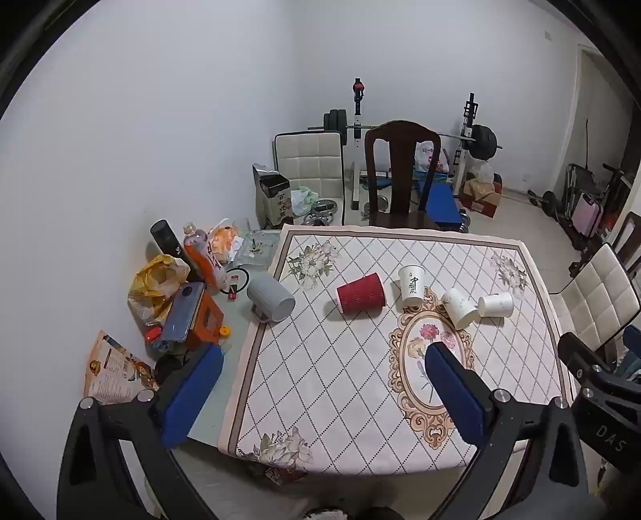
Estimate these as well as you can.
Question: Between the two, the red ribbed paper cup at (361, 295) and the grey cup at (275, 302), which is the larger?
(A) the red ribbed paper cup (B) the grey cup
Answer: (B)

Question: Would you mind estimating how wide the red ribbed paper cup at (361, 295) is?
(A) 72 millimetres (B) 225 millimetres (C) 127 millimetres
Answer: (A)

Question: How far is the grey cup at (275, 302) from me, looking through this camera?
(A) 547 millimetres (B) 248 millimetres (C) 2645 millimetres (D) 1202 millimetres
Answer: (A)

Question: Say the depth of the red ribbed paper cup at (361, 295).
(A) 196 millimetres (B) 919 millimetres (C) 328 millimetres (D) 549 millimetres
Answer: (D)

